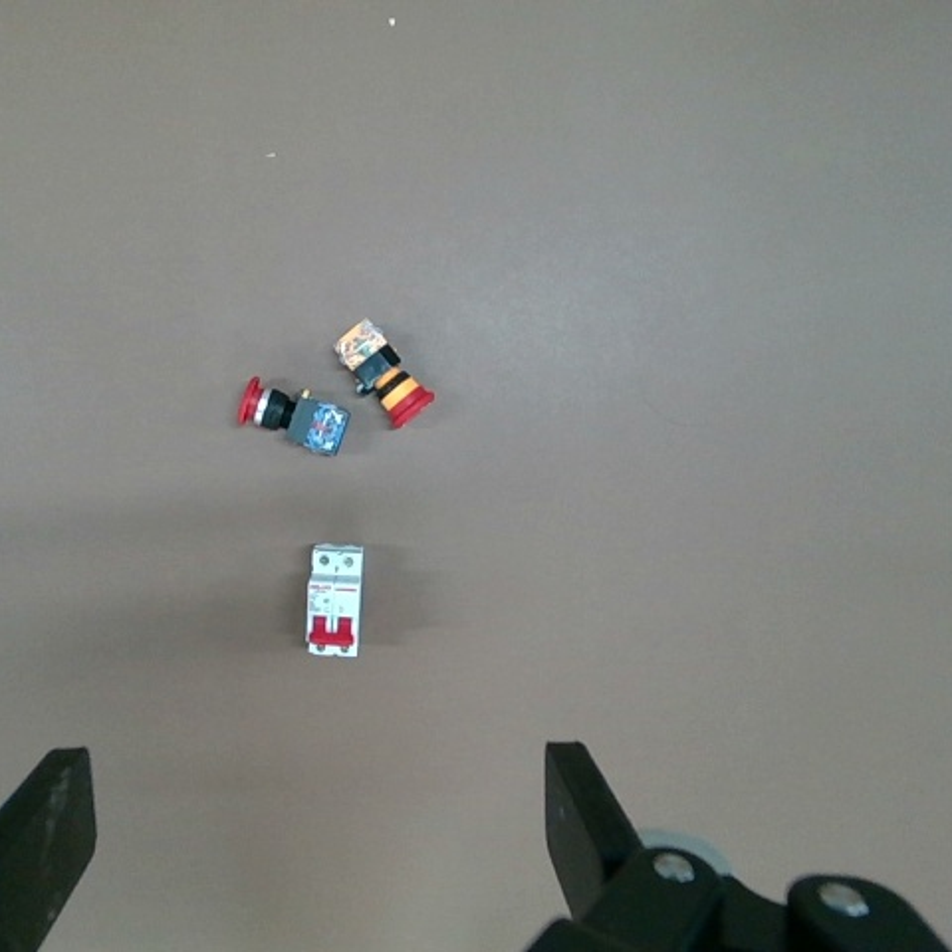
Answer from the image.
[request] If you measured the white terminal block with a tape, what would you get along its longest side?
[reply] It comes to about 7.8 centimeters.
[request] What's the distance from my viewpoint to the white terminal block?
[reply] Looks like 54.8 centimeters.
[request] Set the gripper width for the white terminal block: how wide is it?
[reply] Just about 3.6 centimeters.
